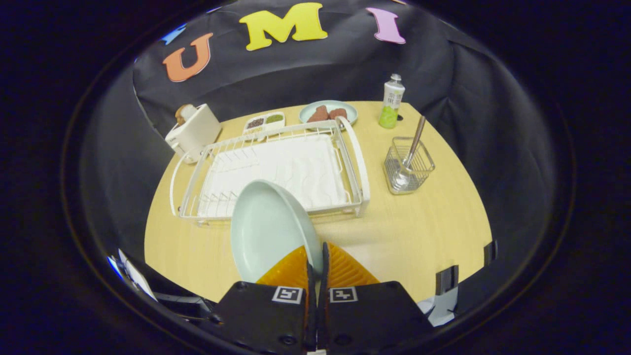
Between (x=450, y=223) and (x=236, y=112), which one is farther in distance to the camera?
(x=236, y=112)

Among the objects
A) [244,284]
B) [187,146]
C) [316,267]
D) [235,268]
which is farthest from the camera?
[187,146]

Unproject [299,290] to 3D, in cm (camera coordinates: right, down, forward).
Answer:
(-1.1, 6.7, 6.5)

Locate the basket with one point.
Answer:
(412, 167)

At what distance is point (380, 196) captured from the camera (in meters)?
0.332

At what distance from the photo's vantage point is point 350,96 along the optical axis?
670 millimetres

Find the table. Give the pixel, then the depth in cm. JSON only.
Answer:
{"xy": [424, 236], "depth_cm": 25.7}

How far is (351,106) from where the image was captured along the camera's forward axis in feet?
1.761

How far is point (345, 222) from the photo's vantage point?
299 millimetres

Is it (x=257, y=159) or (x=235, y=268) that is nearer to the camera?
(x=235, y=268)

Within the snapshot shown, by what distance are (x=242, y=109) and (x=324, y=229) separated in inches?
29.66

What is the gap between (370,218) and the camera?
0.300m

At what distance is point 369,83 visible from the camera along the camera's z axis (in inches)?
23.45

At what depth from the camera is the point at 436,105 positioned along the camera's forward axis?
65.2 cm

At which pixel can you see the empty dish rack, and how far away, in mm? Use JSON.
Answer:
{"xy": [276, 167], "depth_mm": 393}

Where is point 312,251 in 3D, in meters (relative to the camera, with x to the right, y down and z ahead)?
(-0.006, 0.063, 0.115)

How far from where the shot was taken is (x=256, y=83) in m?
0.541

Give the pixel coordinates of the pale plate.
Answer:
(268, 229)

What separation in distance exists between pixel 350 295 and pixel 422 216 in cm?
31.1

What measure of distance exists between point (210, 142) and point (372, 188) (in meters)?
0.564

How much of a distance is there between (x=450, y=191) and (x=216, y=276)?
623 mm
